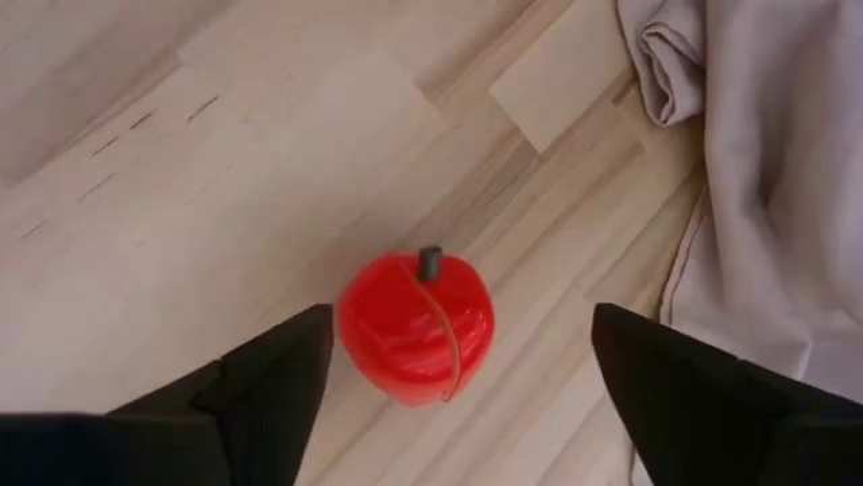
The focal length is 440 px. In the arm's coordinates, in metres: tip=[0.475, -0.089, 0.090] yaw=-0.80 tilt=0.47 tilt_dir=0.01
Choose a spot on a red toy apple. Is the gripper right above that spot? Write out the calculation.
Red toy apple: pixel (414, 316)
Spot straight below the gripper: (412, 295)
Gap right in the image: about -0.001 m
Gap up in the image: about -0.008 m
Image right, in the arm's axes = (cos(yaw), sin(yaw)) = (cos(-0.80), sin(-0.80)) = (0.697, -0.717)
Image up, in the arm's axes = (-sin(yaw), cos(yaw)) = (0.717, 0.697)
Move = gap right * image right + gap up * image up = -0.001 * (0.697, -0.717) + (-0.008) * (0.717, 0.697) = (-0.006, -0.005) m
Goal = tip + move = (0.475, -0.089) + (-0.006, -0.005) = (0.469, -0.094) m
Length of the move = sqrt((-0.006)^2 + (-0.005)^2) = 0.008 m
Lined up (within 0.02 m)? 0.008 < 0.02, so yes
